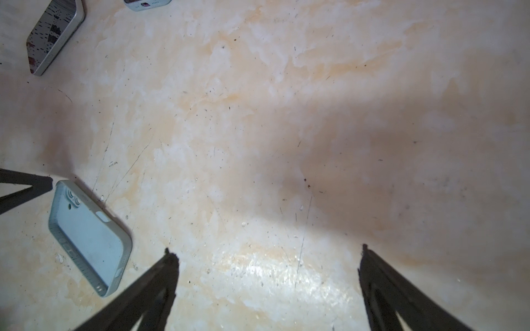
Q: From fingertips to the case at (92, 238), what's the distance in inches? Roughly is fine. Digits only.
A: 10
